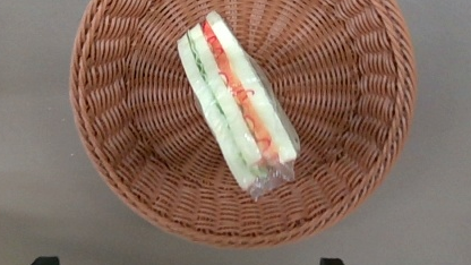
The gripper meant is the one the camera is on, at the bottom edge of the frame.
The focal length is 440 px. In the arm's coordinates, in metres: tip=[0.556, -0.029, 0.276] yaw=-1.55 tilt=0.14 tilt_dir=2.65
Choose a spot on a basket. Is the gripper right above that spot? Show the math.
Basket: pixel (133, 16)
Going straight down, the gripper lands at: (223, 128)
Gap right in the image ≈ -0.085 m
Gap up in the image ≈ 0.080 m
Image right, in the arm's axes = (cos(yaw), sin(yaw)) = (cos(-1.55), sin(-1.55)) = (0.021, -1.000)
Image up, in the arm's axes = (-sin(yaw), cos(yaw)) = (1.000, 0.021)
Move = gap right × image right + gap up × image up = -0.085 × (0.021, -1.000) + 0.080 × (1.000, 0.021) = (0.078, 0.087) m
Goal = tip + move = (0.556, -0.029) + (0.078, 0.087) = (0.634, 0.058) m
Distance to move = √(0.078² + 0.087²) = 0.117 m
Lined up (within 0.02 m)? 0.117 ≥ 0.02, so no
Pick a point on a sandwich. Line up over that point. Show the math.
Sandwich: pixel (236, 104)
Going straight down, the gripper lands at: (223, 128)
Gap right in the image ≈ 0.008 m
Gap up in the image ≈ 0.017 m
Image right, in the arm's axes = (cos(yaw), sin(yaw)) = (cos(-1.55), sin(-1.55)) = (0.021, -1.000)
Image up, in the arm's axes = (-sin(yaw), cos(yaw)) = (1.000, 0.021)
Move = gap right × image right + gap up × image up = 0.008 × (0.021, -1.000) + 0.017 × (1.000, 0.021) = (0.017, -0.008) m
Goal = tip + move = (0.556, -0.029) + (0.017, -0.008) = (0.573, -0.037) m
Distance to move = √(0.017² + (-0.008)²) = 0.019 m
Lined up already (within 0.02 m)? 0.019 < 0.02, so yes
